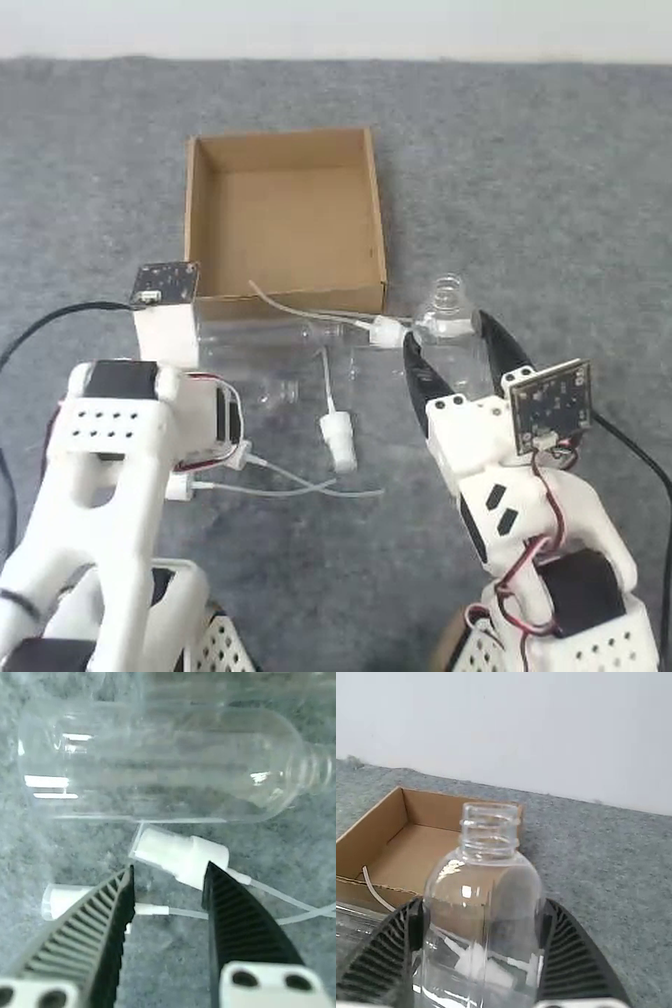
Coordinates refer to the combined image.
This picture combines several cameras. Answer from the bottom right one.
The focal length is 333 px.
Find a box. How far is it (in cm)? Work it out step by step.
Location: (412, 846)
Opposite edges: (341, 901), (455, 796)
Apparent size = √((455 - 341)² + (901 - 796)²) = 155 px
Actual size ≈ 16.7 cm
Distance from the camera = focal length · actual size / apparent size = 333 · 16.7 / 155 = 35.9 cm
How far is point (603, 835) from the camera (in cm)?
40.8
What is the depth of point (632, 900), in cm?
32.2
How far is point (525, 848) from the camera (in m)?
0.39
